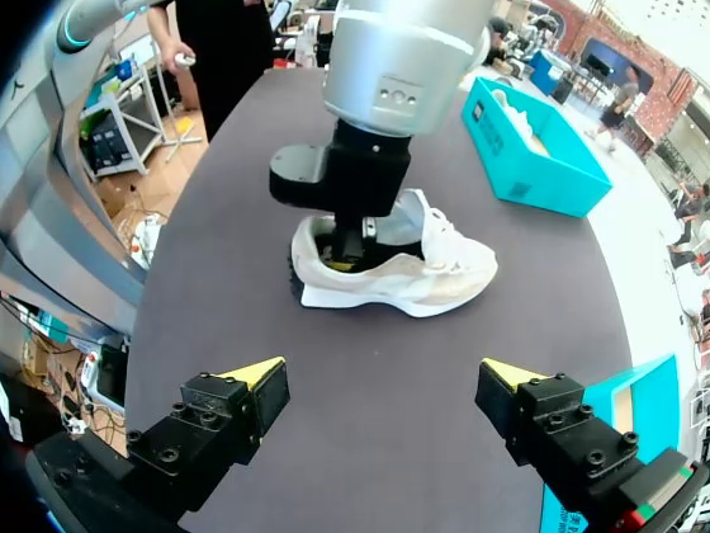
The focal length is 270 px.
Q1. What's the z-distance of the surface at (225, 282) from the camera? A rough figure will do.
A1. ~363 mm.

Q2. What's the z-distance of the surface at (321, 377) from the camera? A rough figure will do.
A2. ~314 mm.

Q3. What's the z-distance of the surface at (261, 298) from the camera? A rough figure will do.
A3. ~356 mm.

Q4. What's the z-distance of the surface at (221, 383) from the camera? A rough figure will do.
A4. ~75 mm.

